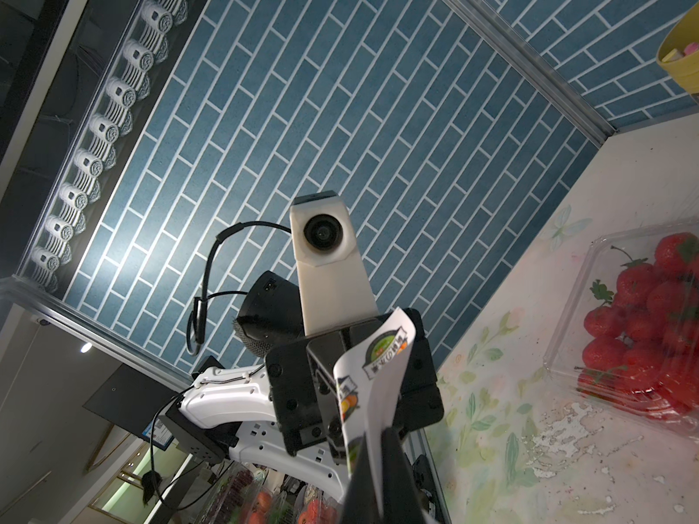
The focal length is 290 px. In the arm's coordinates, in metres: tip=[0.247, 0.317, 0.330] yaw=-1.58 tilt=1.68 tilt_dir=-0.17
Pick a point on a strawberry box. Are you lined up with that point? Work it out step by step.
Strawberry box: pixel (654, 348)
Going straight down, the gripper lands at: (376, 439)
Offset right in the image ≈ 0.108 m
Offset up in the image ≈ 0.185 m
Image right, in the arm's axes = (cos(yaw), sin(yaw)) = (cos(-1.58), sin(-1.58)) = (-0.009, -1.000)
Image up, in the arm's axes = (-sin(yaw), cos(yaw)) = (1.000, -0.009)
Move = offset right * image right + offset up * image up = 0.108 * (-0.009, -1.000) + 0.185 * (1.000, -0.009) = (0.184, -0.110) m
Goal = tip + move = (0.247, 0.317) + (0.184, -0.110) = (0.431, 0.207) m
Distance to move = sqrt(0.184^2 + (-0.110)^2) = 0.214 m
Lined up (within 0.02 m)? 0.214 >= 0.02, so no
